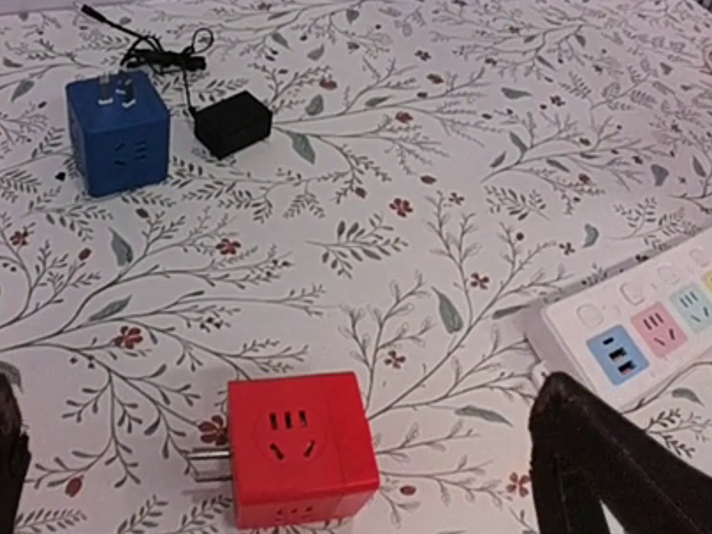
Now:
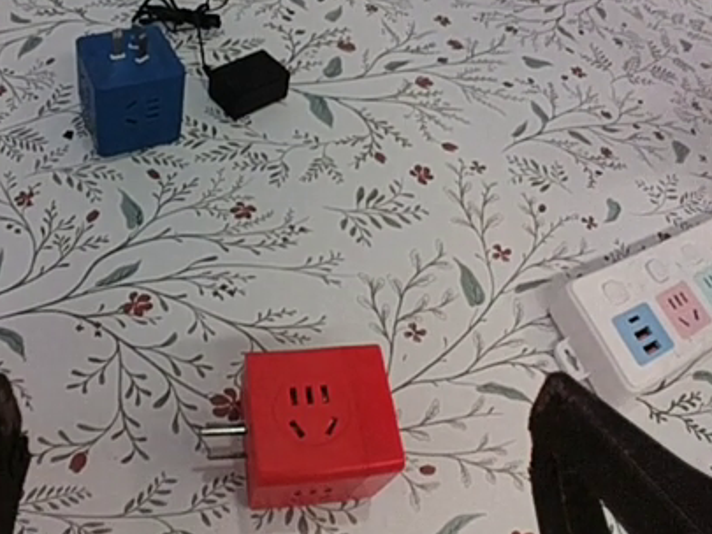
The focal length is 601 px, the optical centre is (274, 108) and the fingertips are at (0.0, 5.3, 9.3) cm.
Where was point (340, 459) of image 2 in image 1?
[318, 479]
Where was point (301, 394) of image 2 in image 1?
[280, 419]
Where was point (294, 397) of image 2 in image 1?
[274, 422]
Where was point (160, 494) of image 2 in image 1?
[152, 516]
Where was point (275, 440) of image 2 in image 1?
[256, 461]
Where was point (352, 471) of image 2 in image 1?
[330, 490]
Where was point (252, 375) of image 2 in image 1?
[234, 401]
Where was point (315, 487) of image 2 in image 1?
[296, 506]
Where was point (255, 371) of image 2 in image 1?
[237, 398]
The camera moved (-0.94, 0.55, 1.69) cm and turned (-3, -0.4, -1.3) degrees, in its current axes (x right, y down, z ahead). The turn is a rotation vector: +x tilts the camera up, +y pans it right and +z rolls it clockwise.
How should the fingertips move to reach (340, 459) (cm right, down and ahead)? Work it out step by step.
Match in image 1: (318, 479)
Lens distortion: too large to triangulate
Depth by eye ~ 20.3 cm
Right of the camera ~ 2.5 cm
Down from the camera ~ 13.5 cm
From the fingertips = (right, down, depth) - fingertips = (2.5, 13.5, 20.3) - (0.0, 5.3, 9.3) = (2.5, 8.2, 11.0) cm
Between the fingers? no
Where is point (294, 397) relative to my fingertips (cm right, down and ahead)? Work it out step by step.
Match in image 1: (274, 422)
Lens distortion: too large to triangulate
Depth by eye ~ 22.2 cm
Right of the camera ~ 0.8 cm
Down from the camera ~ 11.6 cm
From the fingertips = (right, down, depth) - fingertips = (0.8, 11.6, 22.2) - (0.0, 5.3, 9.3) = (0.8, 6.3, 12.9) cm
Between the fingers? no
